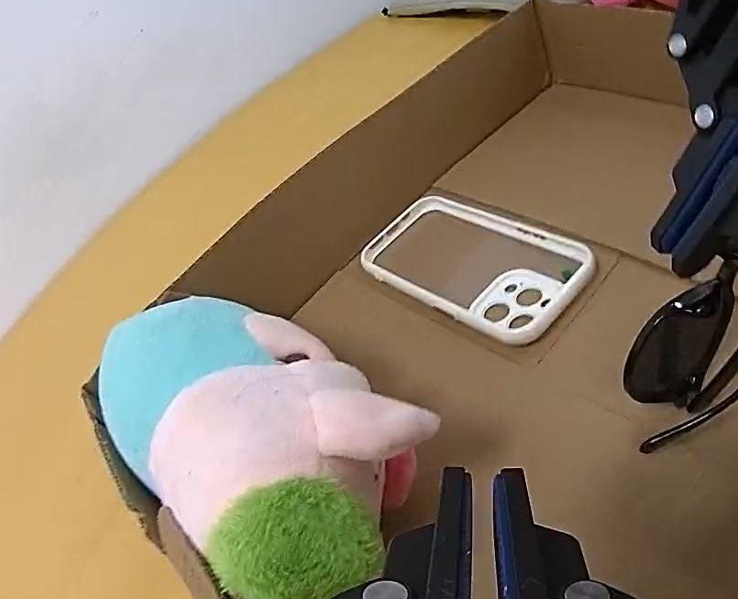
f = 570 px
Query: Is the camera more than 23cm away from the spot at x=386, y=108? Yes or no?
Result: Yes.
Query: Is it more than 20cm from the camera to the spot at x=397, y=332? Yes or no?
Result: Yes.
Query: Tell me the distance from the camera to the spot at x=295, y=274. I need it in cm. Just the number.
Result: 37.1
